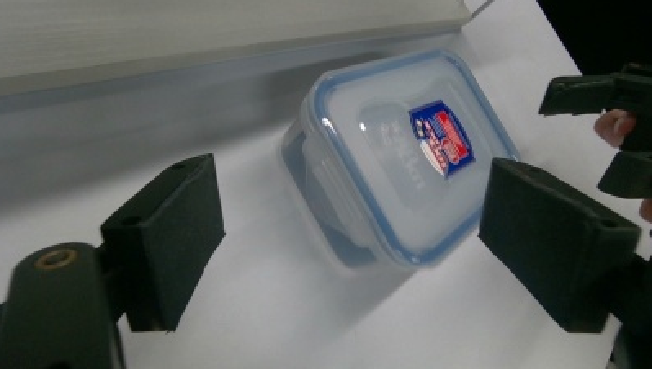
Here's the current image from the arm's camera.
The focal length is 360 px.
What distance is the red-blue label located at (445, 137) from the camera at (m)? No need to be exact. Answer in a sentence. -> The image puts the red-blue label located at (445, 137) at a depth of 0.17 meters.
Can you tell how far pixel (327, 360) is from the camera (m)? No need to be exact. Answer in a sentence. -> Relative to the camera, pixel (327, 360) sits at a depth of 0.16 meters.
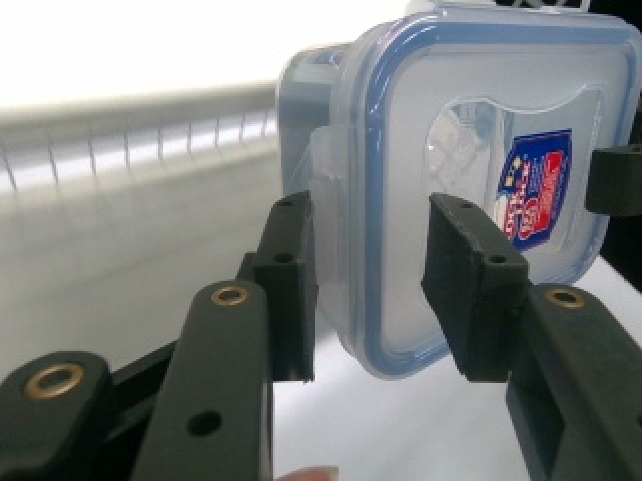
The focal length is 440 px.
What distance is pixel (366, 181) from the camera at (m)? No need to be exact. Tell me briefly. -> The image puts pixel (366, 181) at a depth of 0.10 meters.
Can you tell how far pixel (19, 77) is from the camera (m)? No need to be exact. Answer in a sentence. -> Relative to the camera, pixel (19, 77) sits at a depth of 0.35 meters.
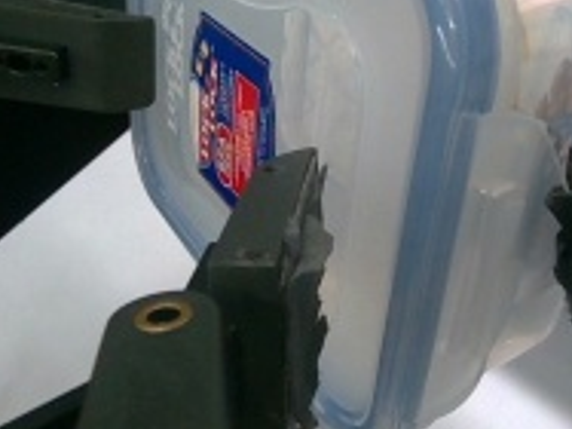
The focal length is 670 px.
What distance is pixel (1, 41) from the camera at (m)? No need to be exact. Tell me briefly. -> The image puts pixel (1, 41) at a depth of 0.16 meters.
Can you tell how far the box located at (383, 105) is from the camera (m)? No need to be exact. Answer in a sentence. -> Relative to the camera, the box located at (383, 105) sits at a depth of 0.09 meters.
